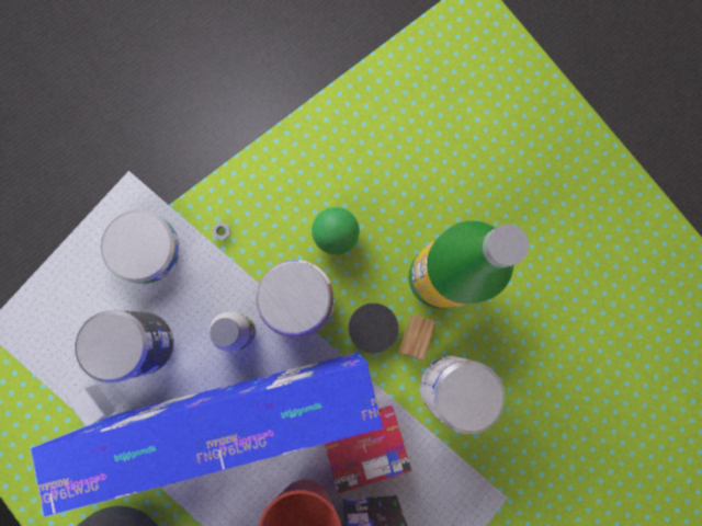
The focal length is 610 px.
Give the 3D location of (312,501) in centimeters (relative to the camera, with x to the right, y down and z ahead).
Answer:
(-4.5, 27.7, 71.2)

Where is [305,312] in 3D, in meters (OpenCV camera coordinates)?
(-0.044, 0.048, 0.593)

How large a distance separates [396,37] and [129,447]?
56.9cm

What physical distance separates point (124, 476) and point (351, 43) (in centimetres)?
116.9

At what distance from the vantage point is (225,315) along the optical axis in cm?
66.3

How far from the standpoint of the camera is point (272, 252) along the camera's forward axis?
2.445 ft

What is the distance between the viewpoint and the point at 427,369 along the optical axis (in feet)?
2.36

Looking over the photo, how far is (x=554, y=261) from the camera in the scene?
753mm

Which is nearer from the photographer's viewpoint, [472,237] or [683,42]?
[472,237]

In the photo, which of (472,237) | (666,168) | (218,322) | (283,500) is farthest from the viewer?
(666,168)

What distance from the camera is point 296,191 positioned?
754 mm

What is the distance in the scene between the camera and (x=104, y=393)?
72.2 cm

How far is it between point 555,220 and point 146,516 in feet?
1.97

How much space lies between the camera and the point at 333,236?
69.4 cm

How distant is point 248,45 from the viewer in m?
1.43

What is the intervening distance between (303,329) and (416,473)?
0.26m

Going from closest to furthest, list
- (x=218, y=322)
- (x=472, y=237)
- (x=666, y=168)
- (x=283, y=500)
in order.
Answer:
(x=472, y=237), (x=218, y=322), (x=283, y=500), (x=666, y=168)

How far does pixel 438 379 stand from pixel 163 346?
30.5 cm

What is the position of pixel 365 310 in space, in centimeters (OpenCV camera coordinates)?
(1.8, 5.7, 72.9)

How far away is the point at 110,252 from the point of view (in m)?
0.70

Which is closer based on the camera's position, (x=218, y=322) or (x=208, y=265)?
(x=218, y=322)

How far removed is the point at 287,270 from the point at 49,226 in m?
0.99
